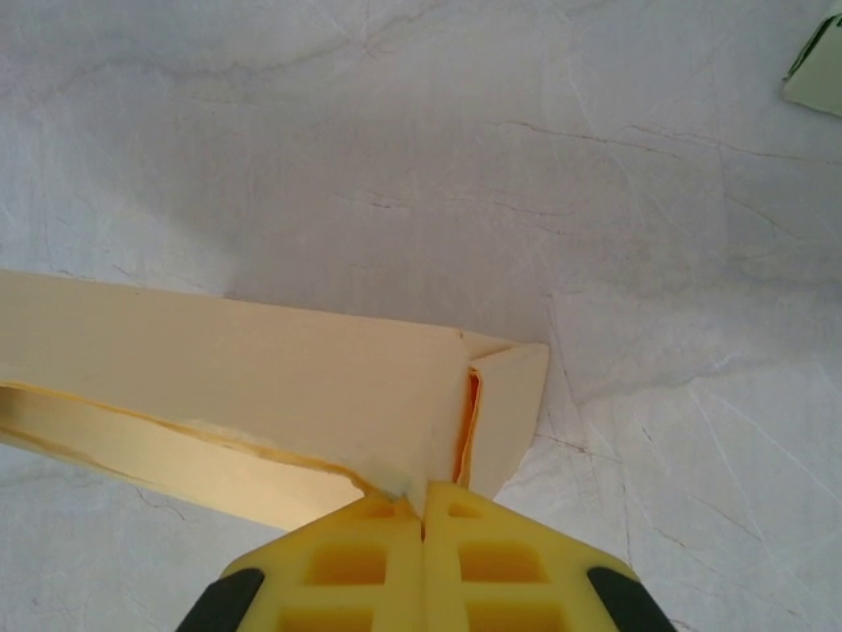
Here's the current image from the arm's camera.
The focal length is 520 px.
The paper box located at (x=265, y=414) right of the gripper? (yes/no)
no
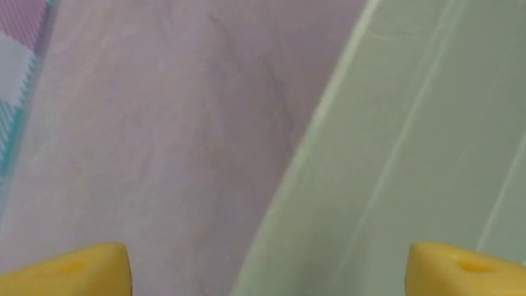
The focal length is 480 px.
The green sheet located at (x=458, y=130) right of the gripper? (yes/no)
yes
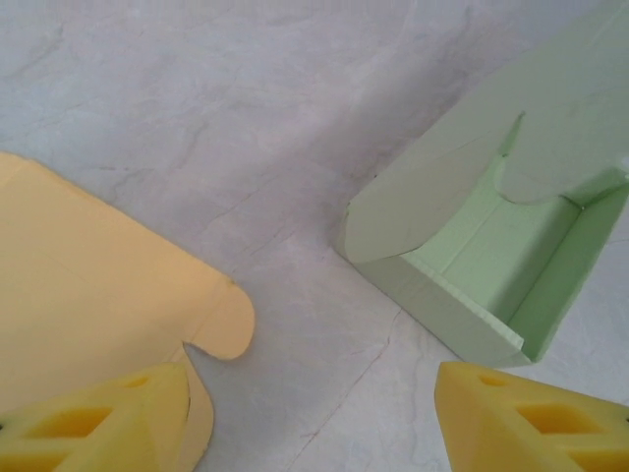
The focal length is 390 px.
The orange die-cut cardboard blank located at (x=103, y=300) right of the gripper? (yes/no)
no
